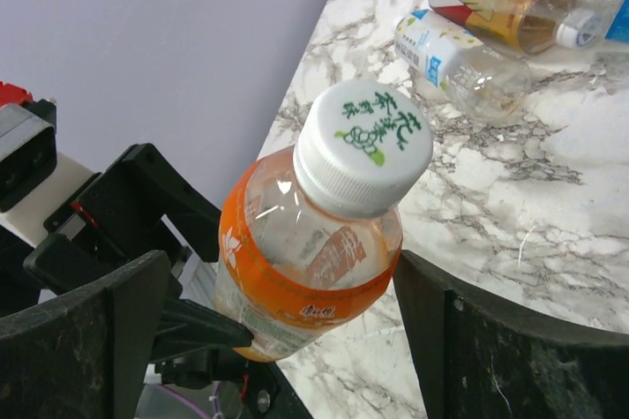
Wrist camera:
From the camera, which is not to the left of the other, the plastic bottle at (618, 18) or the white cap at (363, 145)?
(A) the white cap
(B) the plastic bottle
(B) the plastic bottle
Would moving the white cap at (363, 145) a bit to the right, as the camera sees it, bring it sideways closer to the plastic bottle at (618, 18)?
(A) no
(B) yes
(B) yes
